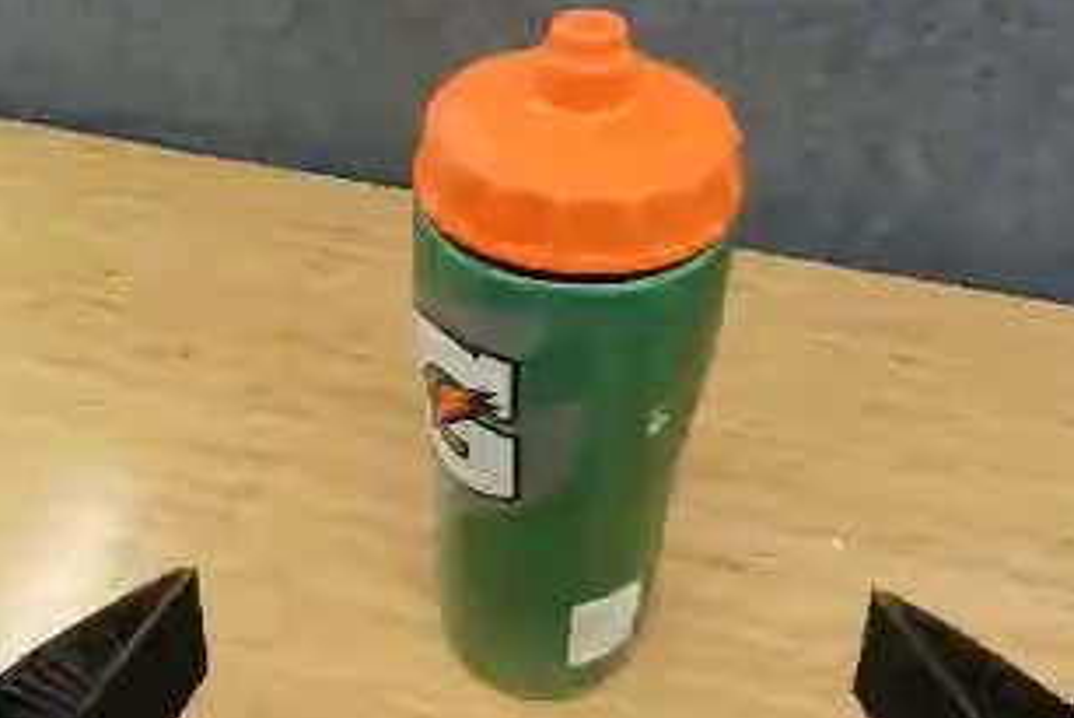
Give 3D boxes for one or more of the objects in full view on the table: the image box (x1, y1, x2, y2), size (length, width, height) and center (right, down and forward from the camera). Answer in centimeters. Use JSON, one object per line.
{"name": "green sports bottle", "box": [413, 7, 742, 697], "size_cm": [6.7, 5.1, 21.7], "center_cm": [0.5, 3.0, 23.4]}

